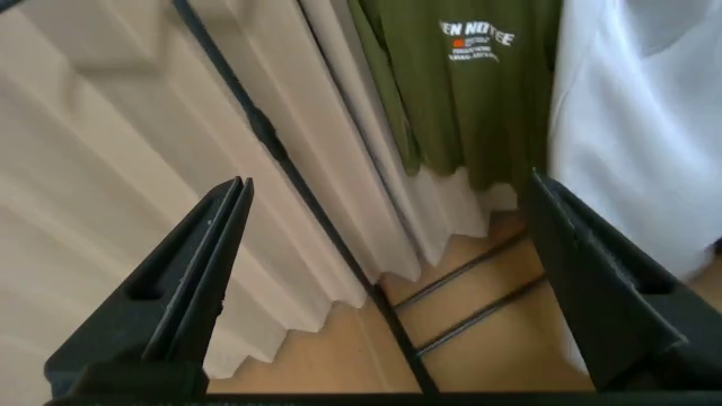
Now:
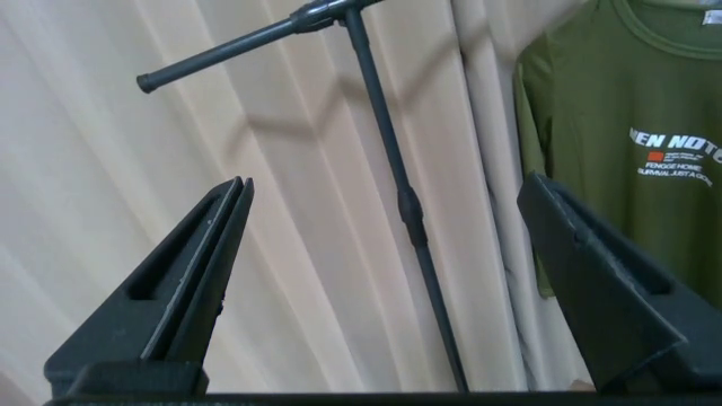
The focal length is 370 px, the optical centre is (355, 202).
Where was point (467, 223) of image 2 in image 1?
[331, 127]
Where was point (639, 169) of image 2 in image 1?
[449, 56]
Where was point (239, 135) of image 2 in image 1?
[71, 85]
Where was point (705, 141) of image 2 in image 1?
[489, 25]
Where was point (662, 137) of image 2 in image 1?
[460, 25]
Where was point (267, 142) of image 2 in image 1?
[107, 86]
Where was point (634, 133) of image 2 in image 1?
[441, 24]
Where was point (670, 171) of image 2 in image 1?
[471, 55]
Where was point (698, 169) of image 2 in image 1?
[489, 49]
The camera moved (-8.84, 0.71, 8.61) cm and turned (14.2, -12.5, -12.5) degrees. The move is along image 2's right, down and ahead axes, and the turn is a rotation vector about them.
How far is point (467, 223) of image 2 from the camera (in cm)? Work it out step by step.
In image 1: (331, 127)
Lens distortion: small
With the camera's turn undone = (331, 127) rotated by (-14.2, 12.5, 12.5) degrees = (418, 224)
Disparity in x = 418 − 467 = -49 px
Pixels from centre = 418 − 355 = 63 px
Depth = (focal length × move right − pixels from centre × move ahead) / disparity = (370 × (-8.84) − 63 × 8.61) / (-49) = (-3270.8 − 542.43) / (-49) = -3813.23 / (-49) = 77.8 cm
